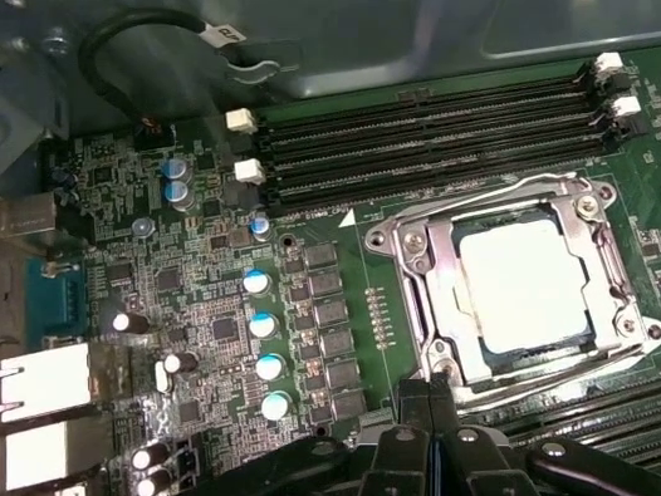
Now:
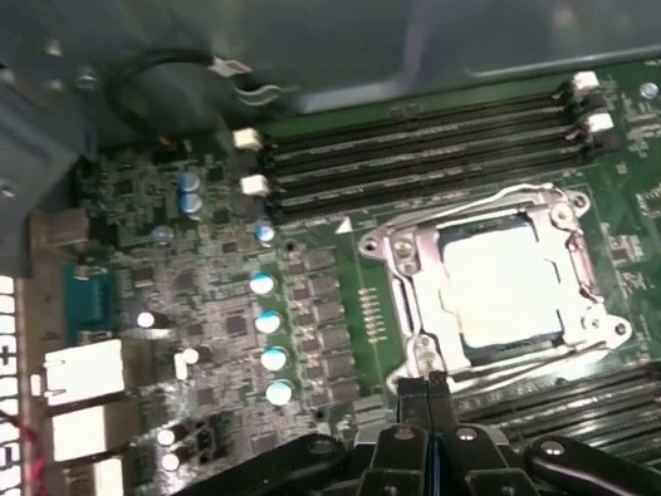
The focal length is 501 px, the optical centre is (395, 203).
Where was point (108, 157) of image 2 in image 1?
[84, 142]
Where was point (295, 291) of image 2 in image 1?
[293, 291]
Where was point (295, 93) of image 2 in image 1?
[294, 73]
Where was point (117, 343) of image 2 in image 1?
[84, 347]
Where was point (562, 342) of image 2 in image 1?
[593, 346]
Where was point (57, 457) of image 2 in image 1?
[9, 485]
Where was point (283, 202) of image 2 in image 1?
[280, 192]
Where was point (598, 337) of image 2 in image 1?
[632, 340]
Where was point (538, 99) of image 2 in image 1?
[557, 83]
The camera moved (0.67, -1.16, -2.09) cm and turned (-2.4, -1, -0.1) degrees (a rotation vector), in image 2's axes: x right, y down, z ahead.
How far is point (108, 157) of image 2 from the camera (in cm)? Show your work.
Match in image 1: (84, 142)
Lens distortion: small
Without the rotation = (84, 142) rotated by (2.4, 1, 0.1) degrees = (94, 121)
Shift in y = 121 - 157 = -36 px
Pixels from centre = 121 - 203 = -82 px
Depth = (focal length · move down - pixels from centre · move ahead) / shift = (501 · (-1.16) - (-82) · (-2.09)) / (-36) = (-581.16 - 171.38) / (-36) = -752.54 / (-36) = 20.9 cm
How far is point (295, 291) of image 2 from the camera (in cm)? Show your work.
Match in image 1: (293, 291)
Lens distortion: small
Without the rotation = (293, 291) rotated by (2.4, 1, 0.1) degrees = (303, 269)
Shift in y = 269 - 291 = -22 px
Pixels from centre = 269 - 203 = 66 px
Depth = (focal length · move down - pixels from centre · move ahead) / shift = (501 · (-1.16) - 66 · (-2.09)) / (-22) = (-581.16 - (-137.94)) / (-22) = -443.22 / (-22) = 20.1 cm
